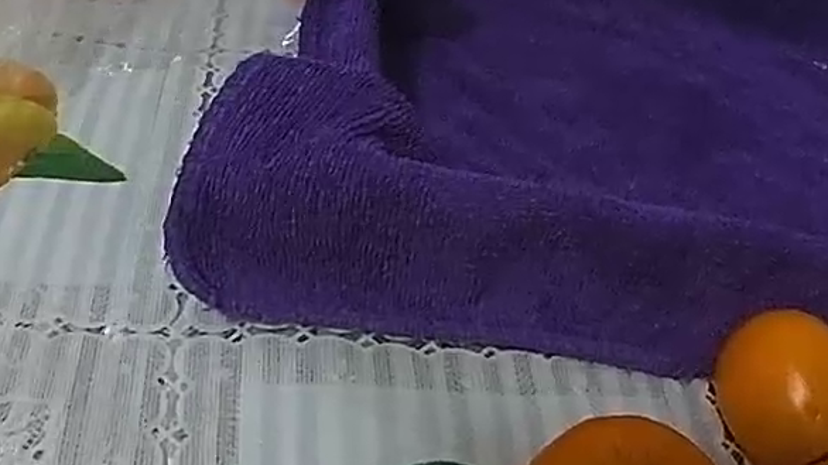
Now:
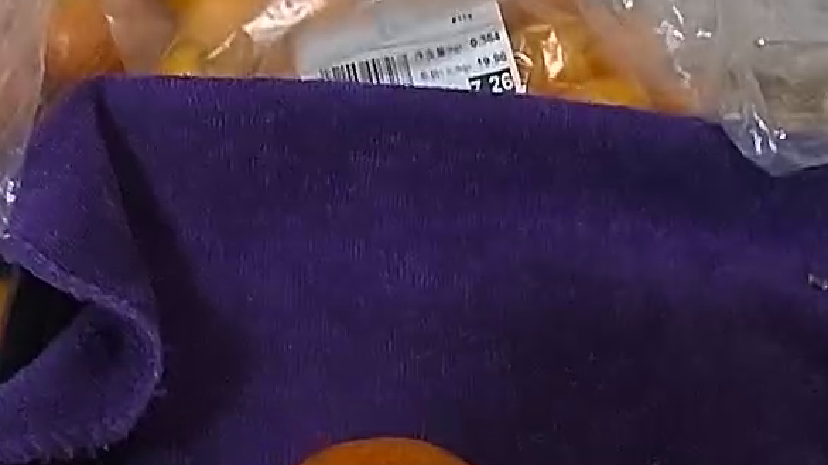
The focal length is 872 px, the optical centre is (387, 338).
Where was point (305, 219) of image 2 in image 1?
out of view
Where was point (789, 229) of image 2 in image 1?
[798, 27]
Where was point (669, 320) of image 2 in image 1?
[725, 53]
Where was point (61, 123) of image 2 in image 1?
out of view
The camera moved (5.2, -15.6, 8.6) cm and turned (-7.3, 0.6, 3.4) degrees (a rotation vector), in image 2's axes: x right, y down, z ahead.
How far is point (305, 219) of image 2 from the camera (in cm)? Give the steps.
Match in image 1: out of view, so can't triangulate
Depth ~ 20.7 cm
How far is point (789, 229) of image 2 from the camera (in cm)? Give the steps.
Match in image 1: (798, 27)
Lens distortion: too large to triangulate
Depth ~ 22.8 cm
